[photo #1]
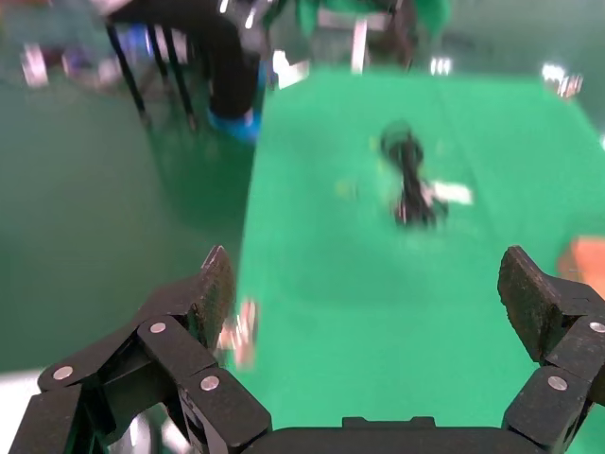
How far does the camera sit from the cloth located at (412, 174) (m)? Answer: ~0.645 metres
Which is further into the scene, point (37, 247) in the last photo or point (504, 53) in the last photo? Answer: Point (504, 53) in the last photo
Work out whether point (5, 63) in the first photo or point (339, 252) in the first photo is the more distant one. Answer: Point (5, 63) in the first photo
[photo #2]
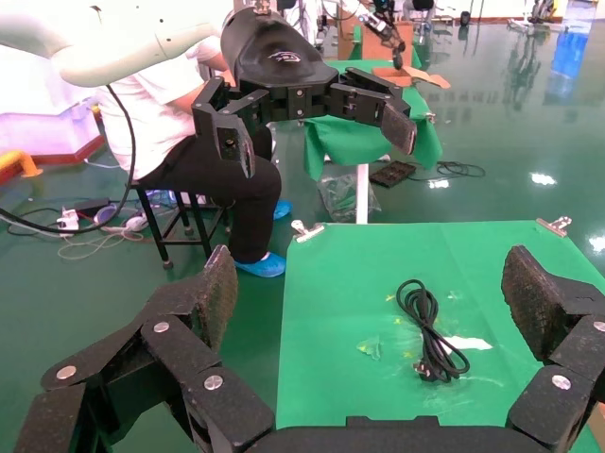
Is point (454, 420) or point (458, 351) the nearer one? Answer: Point (454, 420)
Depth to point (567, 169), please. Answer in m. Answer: ~2.475 metres
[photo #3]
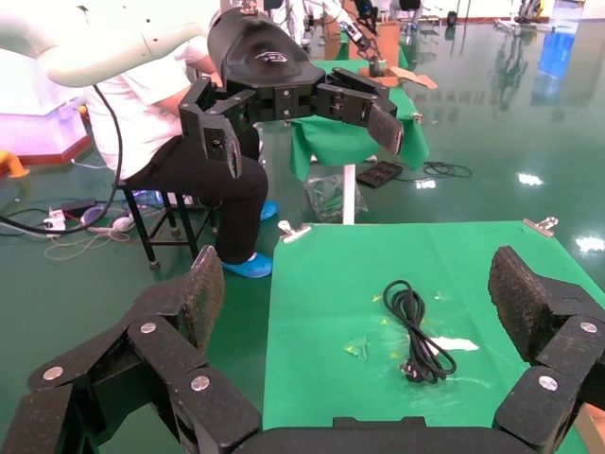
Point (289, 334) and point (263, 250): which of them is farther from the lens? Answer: Point (263, 250)
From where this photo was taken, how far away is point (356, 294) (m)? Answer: ~0.766 metres
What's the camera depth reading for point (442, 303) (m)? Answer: ~0.737 metres
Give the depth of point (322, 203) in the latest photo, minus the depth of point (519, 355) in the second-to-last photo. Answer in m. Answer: 1.759 metres
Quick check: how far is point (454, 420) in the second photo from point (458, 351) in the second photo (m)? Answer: ~0.120 metres
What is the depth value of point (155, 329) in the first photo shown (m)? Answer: ~0.101 metres
